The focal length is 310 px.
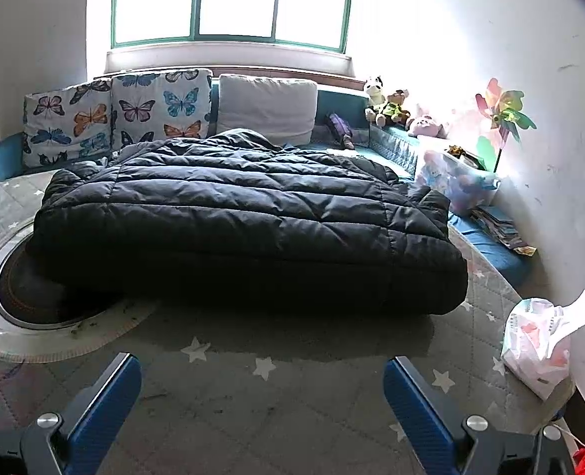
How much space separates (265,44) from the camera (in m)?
1.981

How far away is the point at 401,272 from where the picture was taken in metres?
0.244

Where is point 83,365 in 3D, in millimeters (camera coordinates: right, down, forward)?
(-160, 96, 182)

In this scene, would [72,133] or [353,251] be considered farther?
[72,133]

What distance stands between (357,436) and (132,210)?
236 mm

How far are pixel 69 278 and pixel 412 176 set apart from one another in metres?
1.541

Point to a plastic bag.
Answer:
(539, 348)

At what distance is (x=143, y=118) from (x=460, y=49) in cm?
174.0

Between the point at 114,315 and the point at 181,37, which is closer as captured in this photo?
the point at 114,315

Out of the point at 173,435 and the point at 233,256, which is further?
the point at 233,256

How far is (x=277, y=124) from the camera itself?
1.565m

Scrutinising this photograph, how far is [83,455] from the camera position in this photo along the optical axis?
0.052 meters

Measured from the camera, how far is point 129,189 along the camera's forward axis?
231 millimetres

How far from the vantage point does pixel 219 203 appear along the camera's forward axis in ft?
0.790

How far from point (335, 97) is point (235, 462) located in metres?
1.883

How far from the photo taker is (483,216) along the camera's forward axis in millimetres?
1144

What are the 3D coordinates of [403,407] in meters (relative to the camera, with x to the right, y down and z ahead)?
(0.039, 0.056, 0.088)

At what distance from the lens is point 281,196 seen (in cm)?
26.8
